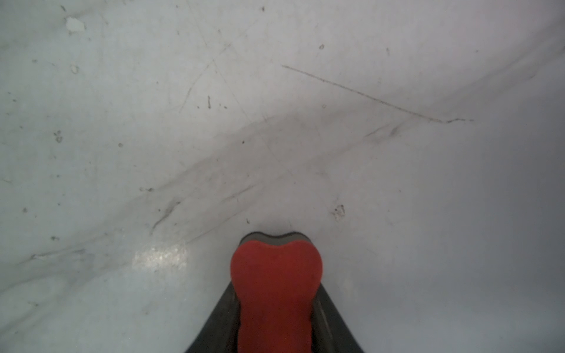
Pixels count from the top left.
Operator: If I'm looking through this camera, how far away is the spot at pixel (x=355, y=15)? Roughly is fine.
Robot: 4 inches
Operator: Quick one: depth of the spot at pixel (x=286, y=148)? Roughly is fine.
Robot: 4 inches
Operator: distance camera the spot at pixel (x=411, y=331)
Roughly is fine.
Robot: 4 inches
Operator: What's the depth of the spot at pixel (x=465, y=136) in this frame? Roughly is fine.
Robot: 4 inches
Operator: Could you estimate how far the spot at pixel (x=473, y=170) is from the camera? Roughly is fine.
Robot: 4 inches
